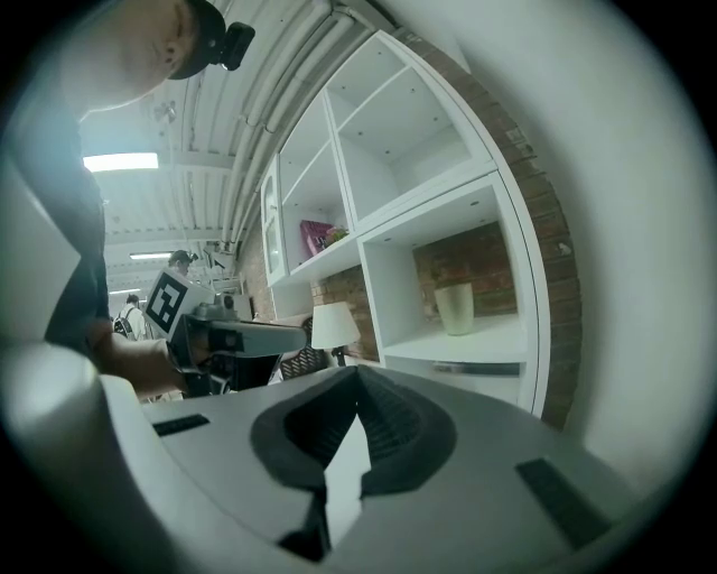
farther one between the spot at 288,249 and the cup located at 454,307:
the spot at 288,249
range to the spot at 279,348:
15.0 cm
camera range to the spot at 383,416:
7.7 cm
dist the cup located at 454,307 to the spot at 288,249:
63.1 cm
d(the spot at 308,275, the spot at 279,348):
59.1 cm
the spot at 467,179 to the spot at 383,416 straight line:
28.9 cm
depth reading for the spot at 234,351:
13.9 cm
